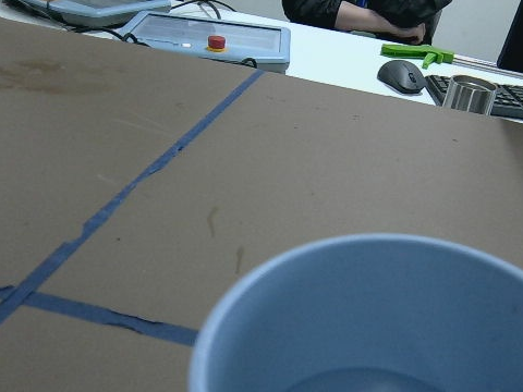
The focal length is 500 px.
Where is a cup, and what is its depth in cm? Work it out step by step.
Position in the image: (471, 93)
Opposite edges: (448, 89), (494, 100)
Apparent span = √((494 − 448)² + (100 − 89)²) = 47 px
Actual span ≈ 5.5 cm
Depth = focal length × actual span / apparent span = 500 × 5.5 / 47 = 58.5 cm
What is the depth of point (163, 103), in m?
0.47
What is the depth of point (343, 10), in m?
1.37
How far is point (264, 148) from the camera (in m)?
0.42
